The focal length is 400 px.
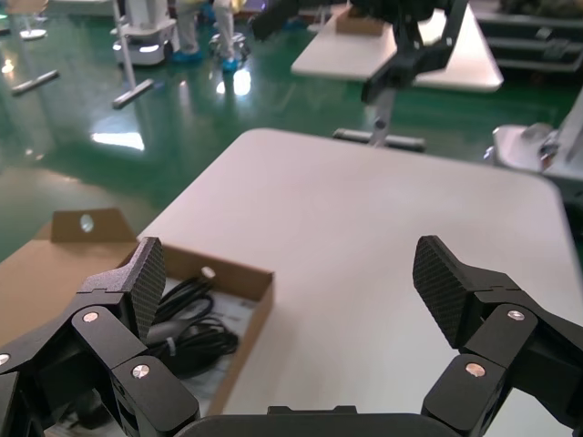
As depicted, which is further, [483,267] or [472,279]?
[483,267]

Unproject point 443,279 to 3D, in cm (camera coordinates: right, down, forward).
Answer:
(5.0, 2.0, 13.5)

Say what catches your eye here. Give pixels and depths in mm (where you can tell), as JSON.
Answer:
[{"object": "box", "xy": [250, 328]}, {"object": "table", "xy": [383, 228], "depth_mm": 614}]

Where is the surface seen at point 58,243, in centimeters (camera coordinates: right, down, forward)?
(-32.2, 3.5, 52.2)

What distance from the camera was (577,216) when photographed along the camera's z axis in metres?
1.691

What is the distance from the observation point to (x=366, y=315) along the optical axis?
0.483 metres

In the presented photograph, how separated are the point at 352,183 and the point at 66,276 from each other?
1.553 feet

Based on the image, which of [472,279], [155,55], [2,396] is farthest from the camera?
[155,55]

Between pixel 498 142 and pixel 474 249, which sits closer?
pixel 474 249

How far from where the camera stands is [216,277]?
1.610ft

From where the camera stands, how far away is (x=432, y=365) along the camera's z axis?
1.420 ft

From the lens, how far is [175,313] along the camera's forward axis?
47.3cm

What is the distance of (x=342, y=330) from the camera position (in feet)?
1.526

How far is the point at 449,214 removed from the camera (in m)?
0.641

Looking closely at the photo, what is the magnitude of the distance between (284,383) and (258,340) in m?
0.061

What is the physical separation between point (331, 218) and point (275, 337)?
9.31 inches

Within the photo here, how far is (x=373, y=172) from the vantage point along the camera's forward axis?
2.420 ft

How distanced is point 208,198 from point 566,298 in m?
0.522
